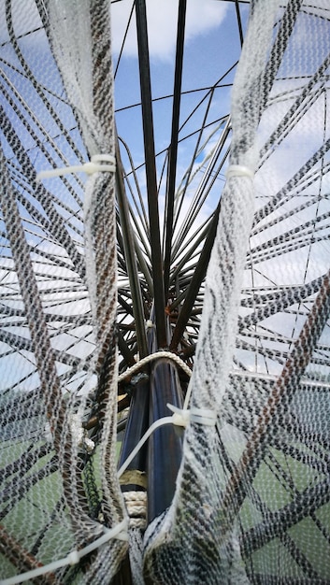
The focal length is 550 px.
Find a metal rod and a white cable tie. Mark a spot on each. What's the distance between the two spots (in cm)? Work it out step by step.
Metal rod: pixel (131, 258), depth ≈ 99.8 cm
White cable tie: pixel (82, 167), depth ≈ 64.7 cm
Difference across the image ≈ 9.2 cm
Depth difference = 99.8 - 64.7 = 35.1 cm
Straight-line distance = sqrt(difference across the image^2 + depth difference^2) = sqrt(9.2^2 + 35.1^2) = 36.3 cm
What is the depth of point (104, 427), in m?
0.67
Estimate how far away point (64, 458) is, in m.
0.65
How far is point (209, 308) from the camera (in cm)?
62.5
